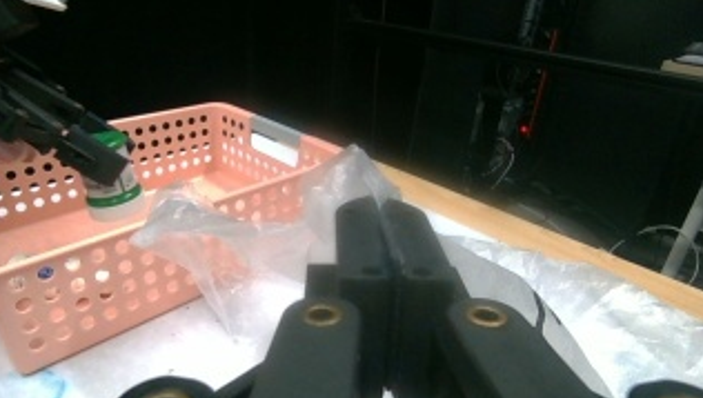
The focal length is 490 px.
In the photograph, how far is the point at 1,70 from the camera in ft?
0.996

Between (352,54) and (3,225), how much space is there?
4.130ft

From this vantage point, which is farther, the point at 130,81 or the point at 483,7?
the point at 483,7

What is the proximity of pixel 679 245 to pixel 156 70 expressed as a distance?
1609 millimetres

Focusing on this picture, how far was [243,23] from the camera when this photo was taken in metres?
1.500

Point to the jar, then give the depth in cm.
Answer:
(112, 192), 32.7 cm

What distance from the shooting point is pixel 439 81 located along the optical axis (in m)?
1.576

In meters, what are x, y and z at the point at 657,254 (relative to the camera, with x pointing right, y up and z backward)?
(1.021, -0.187, -1.629)

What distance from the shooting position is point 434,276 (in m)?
0.080

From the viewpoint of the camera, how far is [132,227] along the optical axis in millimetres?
294

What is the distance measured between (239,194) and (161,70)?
1139 mm

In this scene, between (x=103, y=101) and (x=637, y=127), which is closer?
(x=103, y=101)

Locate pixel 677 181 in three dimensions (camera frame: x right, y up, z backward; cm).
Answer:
(102.8, 5.5, -155.3)

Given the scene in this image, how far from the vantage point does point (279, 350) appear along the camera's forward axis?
2.51 inches

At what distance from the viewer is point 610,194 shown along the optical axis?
5.840 ft

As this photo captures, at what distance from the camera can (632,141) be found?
1.689m

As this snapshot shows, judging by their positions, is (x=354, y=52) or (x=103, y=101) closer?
(x=103, y=101)

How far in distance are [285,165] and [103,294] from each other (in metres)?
0.220
